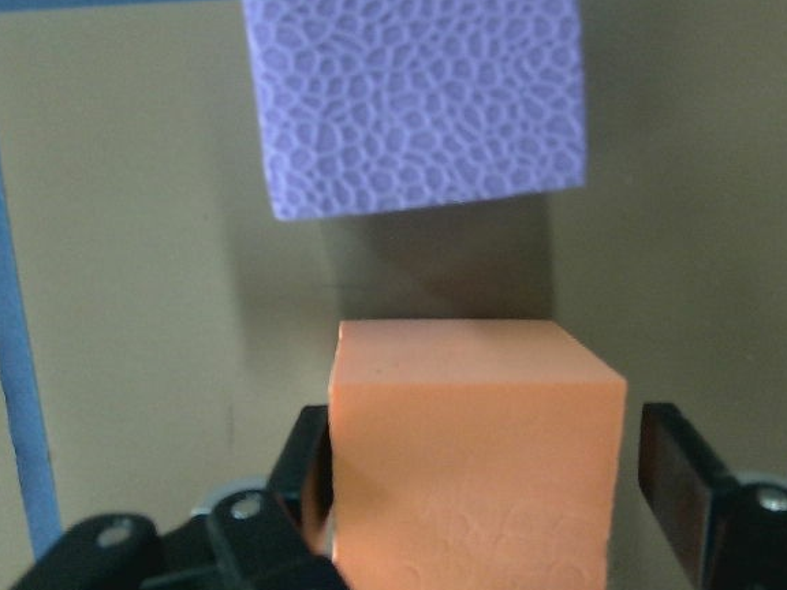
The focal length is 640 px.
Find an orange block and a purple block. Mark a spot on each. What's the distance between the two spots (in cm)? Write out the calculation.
Orange block: at (476, 429), depth ≈ 13.1 cm
Purple block: at (418, 78), depth ≈ 11.4 cm
Difference across the image ≈ 6.8 cm
Depth difference = 13.1 - 11.4 = 1.7 cm
Straight-line distance = sqrt(difference across the image^2 + depth difference^2) = sqrt(6.8^2 + 1.7^2) = 7.0 cm
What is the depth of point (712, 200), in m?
0.19
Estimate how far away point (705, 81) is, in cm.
18.0
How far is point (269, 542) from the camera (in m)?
0.10
